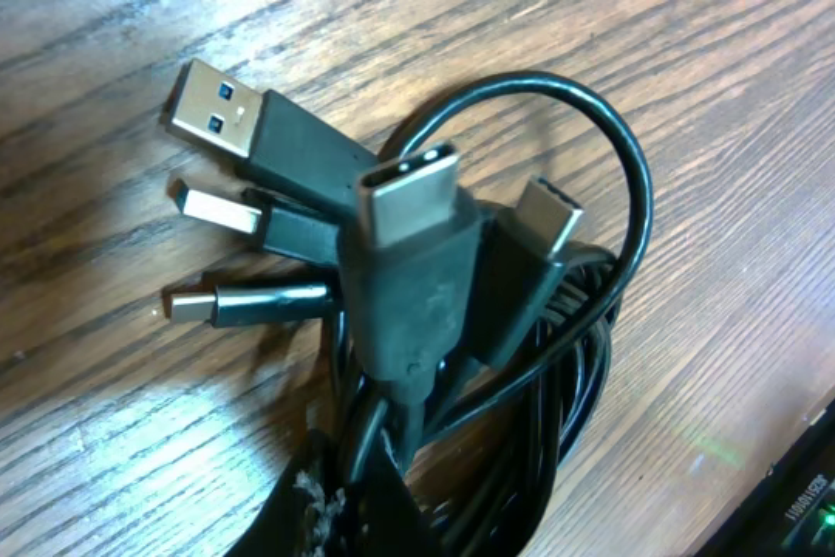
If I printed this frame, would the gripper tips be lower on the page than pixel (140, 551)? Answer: no
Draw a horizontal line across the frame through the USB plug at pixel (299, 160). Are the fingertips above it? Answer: no
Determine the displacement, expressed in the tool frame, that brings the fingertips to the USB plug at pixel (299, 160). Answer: left by 0.008 meters, up by 0.052 meters, forward by 0.018 meters
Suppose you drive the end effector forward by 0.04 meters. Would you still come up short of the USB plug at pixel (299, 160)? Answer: no
